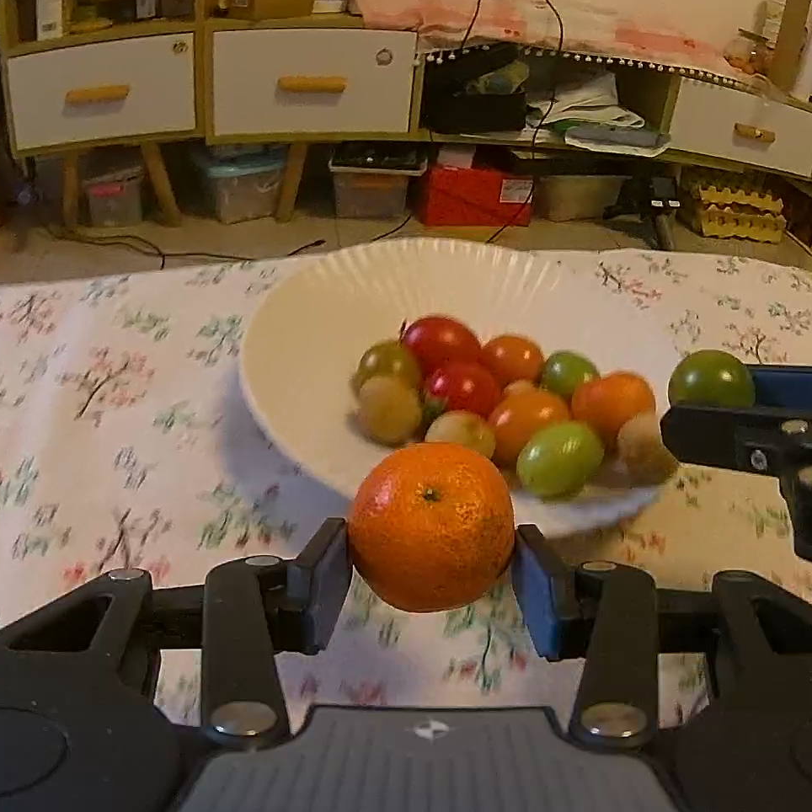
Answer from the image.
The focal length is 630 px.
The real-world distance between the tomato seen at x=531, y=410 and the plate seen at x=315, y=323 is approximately 116 mm.
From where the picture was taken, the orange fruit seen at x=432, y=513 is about 135 mm away.
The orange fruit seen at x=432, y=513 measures 38 mm across.
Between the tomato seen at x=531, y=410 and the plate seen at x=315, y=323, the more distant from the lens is the plate.
